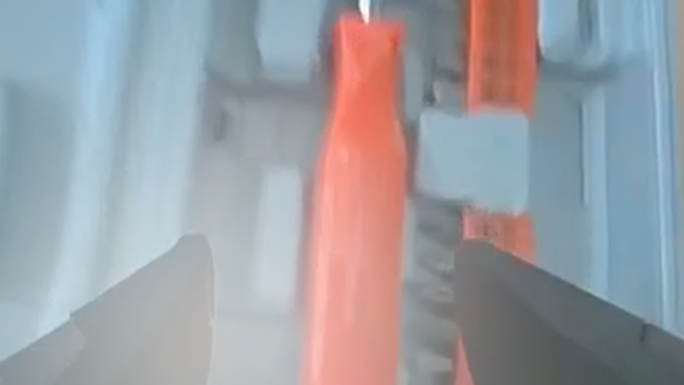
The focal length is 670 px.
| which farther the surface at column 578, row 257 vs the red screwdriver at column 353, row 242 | surface at column 578, row 257 |
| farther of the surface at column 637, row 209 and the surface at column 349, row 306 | surface at column 637, row 209 |
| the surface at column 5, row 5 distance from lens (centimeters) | 15 |
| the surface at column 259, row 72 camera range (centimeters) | 16 |
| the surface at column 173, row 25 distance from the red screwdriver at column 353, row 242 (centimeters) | 7 |
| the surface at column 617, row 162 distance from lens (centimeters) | 18 |
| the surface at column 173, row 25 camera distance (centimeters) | 15 |
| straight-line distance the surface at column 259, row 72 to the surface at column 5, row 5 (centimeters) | 6 |
